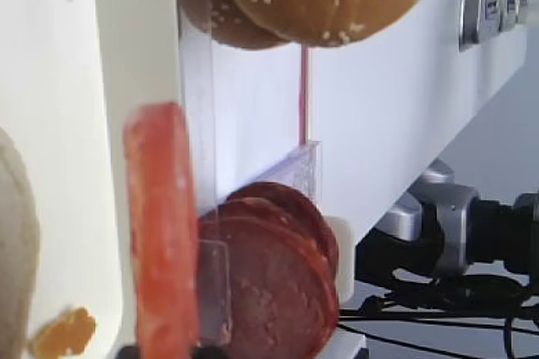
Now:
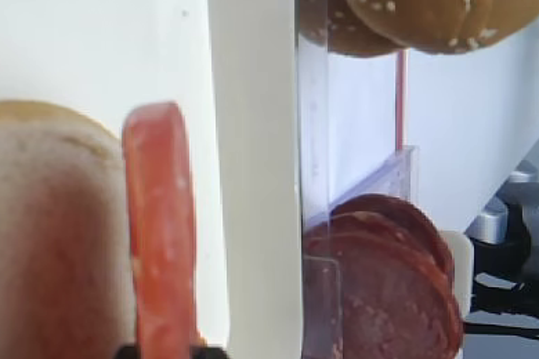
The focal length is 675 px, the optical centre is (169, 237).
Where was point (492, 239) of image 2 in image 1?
[407, 236]
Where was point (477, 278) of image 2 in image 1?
[394, 273]
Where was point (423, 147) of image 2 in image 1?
[326, 142]
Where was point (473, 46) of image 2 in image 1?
[345, 39]
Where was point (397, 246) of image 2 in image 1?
[281, 229]
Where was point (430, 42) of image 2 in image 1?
[306, 34]
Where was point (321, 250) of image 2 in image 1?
[211, 234]
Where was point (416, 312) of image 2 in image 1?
[297, 292]
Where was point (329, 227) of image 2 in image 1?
[217, 211]
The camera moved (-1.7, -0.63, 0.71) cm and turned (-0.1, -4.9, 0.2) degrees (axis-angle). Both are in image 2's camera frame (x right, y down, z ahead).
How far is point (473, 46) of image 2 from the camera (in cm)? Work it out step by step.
Same point in image 1: (345, 39)
Lens distortion: small
Without the rotation = (345, 39) rotated by (0.1, 4.9, -0.2) degrees = (408, 32)
Parallax in x = 408 - 473 = -65 px
Pixels from centre = 408 - 169 = 239 px
Depth = (focal length * move right - pixels from centre * move ahead) / parallax = (675 * (-1.7) - 239 * 0.71) / (-65) = (-1147.5 - 169.69) / (-65) = -1317.19 / (-65) = 20.3 cm
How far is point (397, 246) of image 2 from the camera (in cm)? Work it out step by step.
Same point in image 1: (281, 229)
Lens distortion: small
Without the rotation = (281, 229) rotated by (0.1, 4.9, -0.2) degrees = (341, 227)
Parallax in x = 341 - 397 = -56 px
Pixels from centre = 341 - 169 = 172 px
Depth = (focal length * move right - pixels from centre * move ahead) / parallax = (675 * (-1.7) - 172 * 0.71) / (-56) = (-1147.5 - 122.12) / (-56) = -1269.62 / (-56) = 22.7 cm
